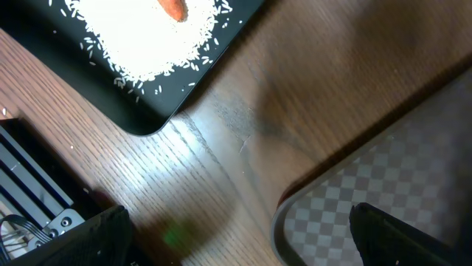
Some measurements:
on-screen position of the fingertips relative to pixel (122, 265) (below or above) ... above
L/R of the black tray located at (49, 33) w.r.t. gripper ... left
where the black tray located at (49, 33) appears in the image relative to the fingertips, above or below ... above
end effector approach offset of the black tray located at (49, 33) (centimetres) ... 17
